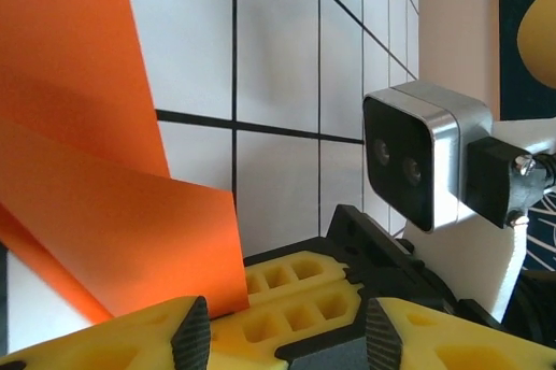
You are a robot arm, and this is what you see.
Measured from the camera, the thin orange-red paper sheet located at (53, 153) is 99 mm away.
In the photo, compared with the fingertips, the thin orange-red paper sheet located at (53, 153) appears higher.
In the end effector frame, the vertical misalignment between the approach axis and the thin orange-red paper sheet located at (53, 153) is 30 mm up.
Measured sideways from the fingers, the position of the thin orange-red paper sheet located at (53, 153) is 55 mm left.
